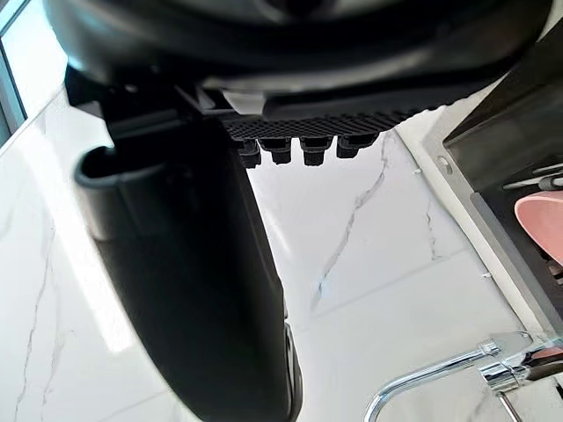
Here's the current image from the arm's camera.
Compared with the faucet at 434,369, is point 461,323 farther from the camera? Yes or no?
yes
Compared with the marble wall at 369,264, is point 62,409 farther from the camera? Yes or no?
yes
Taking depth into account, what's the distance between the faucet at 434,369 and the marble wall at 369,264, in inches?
Estimated: 7.4in.
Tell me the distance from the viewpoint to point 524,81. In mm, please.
217mm or so.
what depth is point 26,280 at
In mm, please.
704mm, roughly.
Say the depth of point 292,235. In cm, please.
About 55.2cm.
